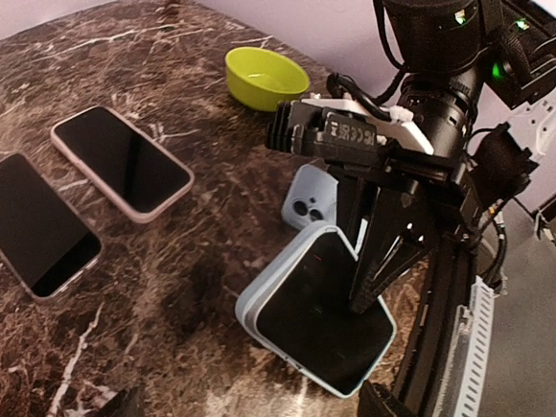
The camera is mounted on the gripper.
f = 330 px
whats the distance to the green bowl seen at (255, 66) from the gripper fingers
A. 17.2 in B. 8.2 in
A
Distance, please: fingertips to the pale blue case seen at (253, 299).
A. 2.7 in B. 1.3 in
A
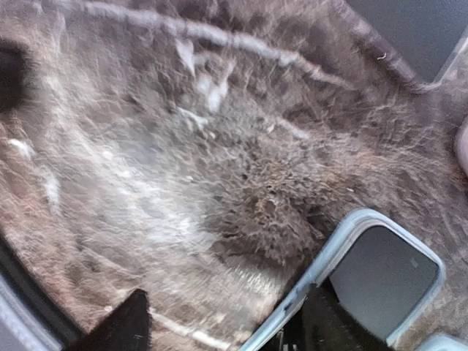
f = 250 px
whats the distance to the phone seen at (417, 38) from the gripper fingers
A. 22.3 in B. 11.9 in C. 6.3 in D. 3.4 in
C
